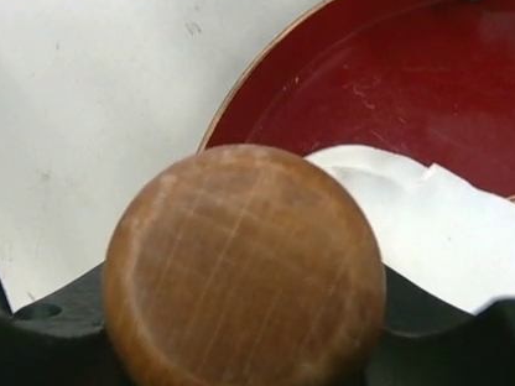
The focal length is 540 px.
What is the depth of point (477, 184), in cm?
23.8
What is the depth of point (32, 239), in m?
0.25
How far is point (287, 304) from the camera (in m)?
0.07
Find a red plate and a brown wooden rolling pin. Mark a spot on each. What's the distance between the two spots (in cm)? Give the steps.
Red plate: pixel (511, 87), depth ~ 25.3 cm
Brown wooden rolling pin: pixel (245, 278), depth ~ 7.0 cm
Difference in the image plane ~ 13.0 cm
Depth difference = 25.3 - 7.0 = 18.3 cm
Straight-line distance = sqrt(difference in the image plane**2 + depth difference**2) = sqrt(13.0**2 + 18.3**2) = 22.4 cm
